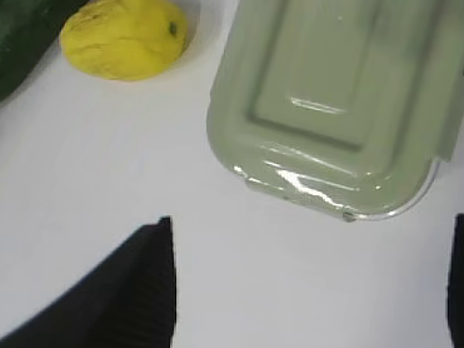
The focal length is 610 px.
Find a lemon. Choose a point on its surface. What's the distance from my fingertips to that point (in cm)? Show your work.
Where the fingertips would meet: at (309, 258), depth ≈ 12.1 cm
Lemon: at (128, 34), depth ≈ 31.2 cm
Ahead = object depth - fingertip depth = 31.2 - 12.1 = 19.1 cm
Right of the fingertips ≈ -9.4 cm
Down from the fingertips ≈ -7.4 cm
Straight-line distance = sqrt(ahead^2 + right^2 + down^2) = sqrt(19.1^2 + (-9.4)^2 + (-7.4)^2) = 22.5 cm
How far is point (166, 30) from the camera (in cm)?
31.8
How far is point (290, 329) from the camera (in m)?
0.291
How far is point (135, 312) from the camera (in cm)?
9.6
